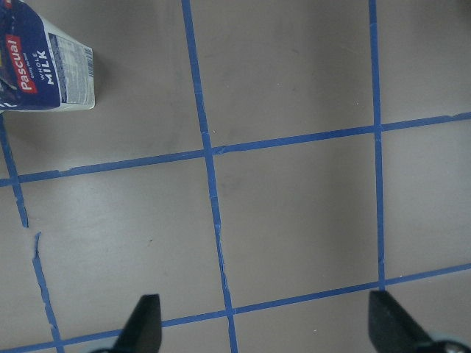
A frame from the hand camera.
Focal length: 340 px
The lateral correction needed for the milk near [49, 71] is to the left.
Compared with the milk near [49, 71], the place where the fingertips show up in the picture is lower.
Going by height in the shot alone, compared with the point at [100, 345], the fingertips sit higher.
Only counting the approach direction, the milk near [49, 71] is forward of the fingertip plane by 6.0 in.
